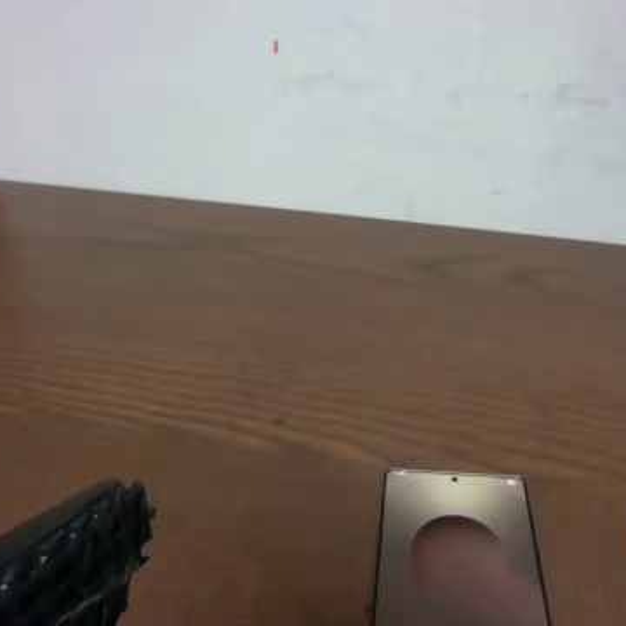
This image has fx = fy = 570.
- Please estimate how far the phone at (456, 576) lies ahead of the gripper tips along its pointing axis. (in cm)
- 11.2 cm
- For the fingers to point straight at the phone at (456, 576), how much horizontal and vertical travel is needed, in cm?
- 3.0 cm to the right / 15.5 cm down
